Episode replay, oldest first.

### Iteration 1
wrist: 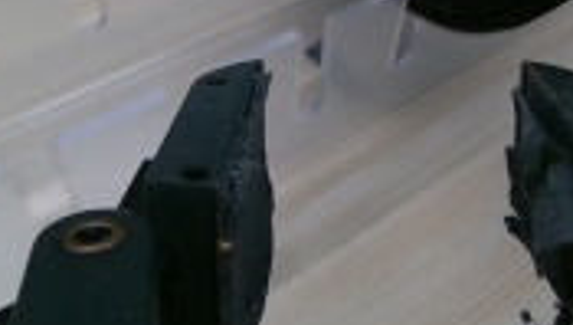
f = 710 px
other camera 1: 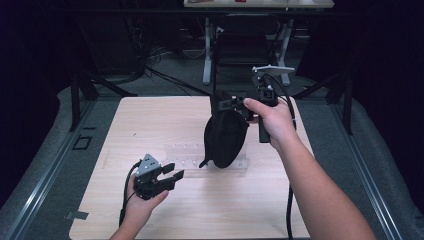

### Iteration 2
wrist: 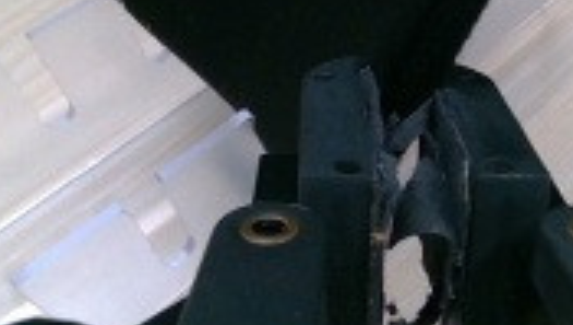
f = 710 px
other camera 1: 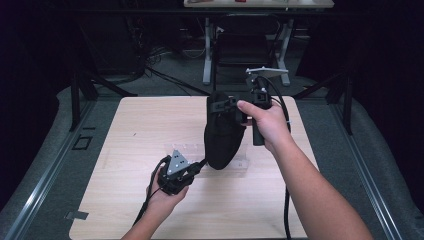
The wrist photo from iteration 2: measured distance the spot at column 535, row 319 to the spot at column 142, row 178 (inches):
7.5
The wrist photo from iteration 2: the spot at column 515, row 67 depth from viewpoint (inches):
10.7
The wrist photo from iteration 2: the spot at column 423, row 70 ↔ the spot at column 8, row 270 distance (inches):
7.3
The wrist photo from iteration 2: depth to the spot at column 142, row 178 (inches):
10.0
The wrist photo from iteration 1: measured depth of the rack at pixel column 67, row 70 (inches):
9.3
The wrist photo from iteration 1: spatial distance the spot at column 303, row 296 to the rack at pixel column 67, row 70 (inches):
4.1
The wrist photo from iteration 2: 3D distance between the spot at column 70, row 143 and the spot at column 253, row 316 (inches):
7.6
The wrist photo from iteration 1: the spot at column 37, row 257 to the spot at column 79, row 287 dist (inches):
0.3
